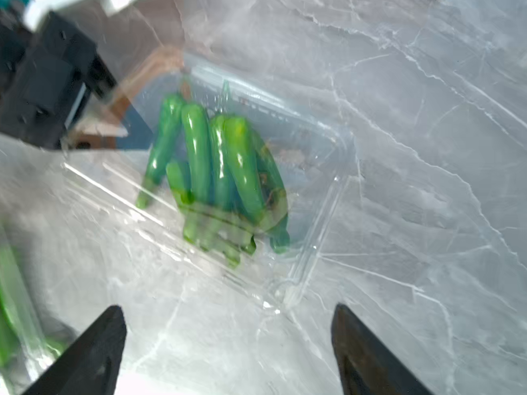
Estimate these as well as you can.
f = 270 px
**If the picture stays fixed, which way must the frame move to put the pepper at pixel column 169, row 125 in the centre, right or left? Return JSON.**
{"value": "left"}

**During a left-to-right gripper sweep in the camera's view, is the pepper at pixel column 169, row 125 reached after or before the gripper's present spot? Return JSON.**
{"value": "before"}

